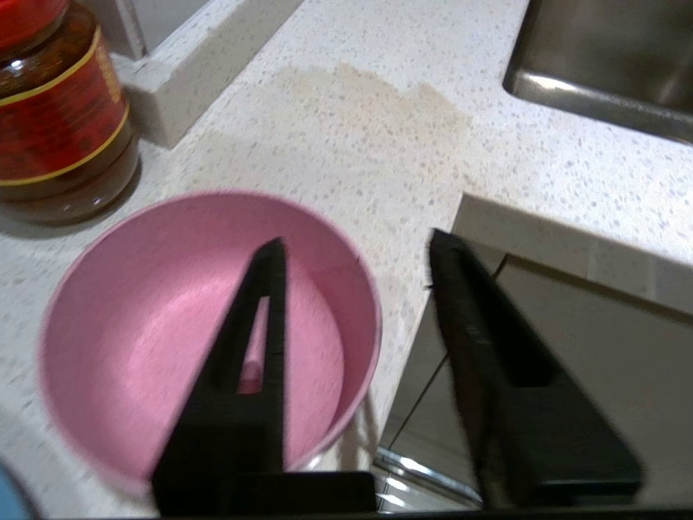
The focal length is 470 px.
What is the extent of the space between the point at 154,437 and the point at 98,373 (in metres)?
0.035

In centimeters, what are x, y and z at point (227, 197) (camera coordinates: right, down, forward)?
(-5.3, -2.7, 20.6)

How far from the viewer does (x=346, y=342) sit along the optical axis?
0.677ft

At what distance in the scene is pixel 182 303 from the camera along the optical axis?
0.218 meters

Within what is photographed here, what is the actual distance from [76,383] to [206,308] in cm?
6.3

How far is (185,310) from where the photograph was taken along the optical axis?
0.216 metres

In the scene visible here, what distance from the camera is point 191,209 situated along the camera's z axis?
20.6 centimetres

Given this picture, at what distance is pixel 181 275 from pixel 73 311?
5.1 cm

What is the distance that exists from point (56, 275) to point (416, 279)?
0.584 ft

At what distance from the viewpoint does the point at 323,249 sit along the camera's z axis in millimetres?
208

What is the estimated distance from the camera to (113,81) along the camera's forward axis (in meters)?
0.217

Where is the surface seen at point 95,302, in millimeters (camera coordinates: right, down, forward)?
(-104, 18, 190)

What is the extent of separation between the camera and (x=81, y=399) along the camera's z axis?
17.2cm

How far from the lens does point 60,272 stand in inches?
8.90

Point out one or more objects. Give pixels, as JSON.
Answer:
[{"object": "speckled countertop", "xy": [371, 144]}]
